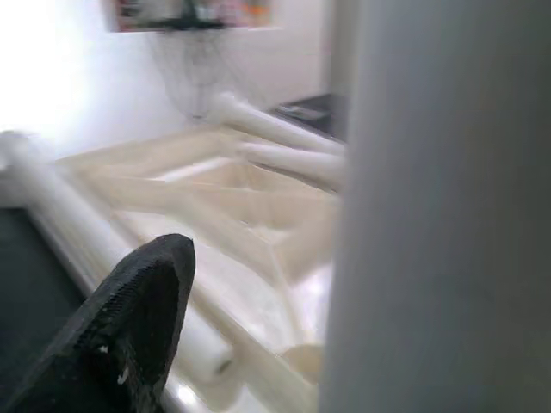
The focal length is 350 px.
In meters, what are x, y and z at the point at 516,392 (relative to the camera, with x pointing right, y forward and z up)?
(0.042, 0.061, -0.033)

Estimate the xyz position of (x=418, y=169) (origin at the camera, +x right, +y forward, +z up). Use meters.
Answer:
(0.025, 0.061, 0.006)

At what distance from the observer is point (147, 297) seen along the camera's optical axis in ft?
0.23

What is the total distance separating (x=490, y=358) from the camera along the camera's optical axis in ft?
0.20

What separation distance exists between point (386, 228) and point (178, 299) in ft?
0.16

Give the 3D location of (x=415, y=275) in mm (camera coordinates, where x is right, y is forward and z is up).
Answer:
(26, 65, -13)

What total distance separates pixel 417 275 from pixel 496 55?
1.55 inches

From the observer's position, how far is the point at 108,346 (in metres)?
0.06

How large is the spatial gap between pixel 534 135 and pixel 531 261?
19 mm

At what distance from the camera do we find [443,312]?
2.52 inches

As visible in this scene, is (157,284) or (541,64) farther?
(157,284)

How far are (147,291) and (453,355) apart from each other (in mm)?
61

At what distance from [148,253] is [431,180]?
6.2 cm

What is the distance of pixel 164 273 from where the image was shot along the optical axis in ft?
0.26

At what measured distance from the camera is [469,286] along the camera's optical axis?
0.06m

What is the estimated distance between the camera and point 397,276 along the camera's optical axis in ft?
0.22

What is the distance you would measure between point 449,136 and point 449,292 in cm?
2.8

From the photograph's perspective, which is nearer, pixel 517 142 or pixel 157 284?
pixel 517 142

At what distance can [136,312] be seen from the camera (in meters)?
0.07

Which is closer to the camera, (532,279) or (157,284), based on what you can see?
(532,279)

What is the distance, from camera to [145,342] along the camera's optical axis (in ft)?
0.22
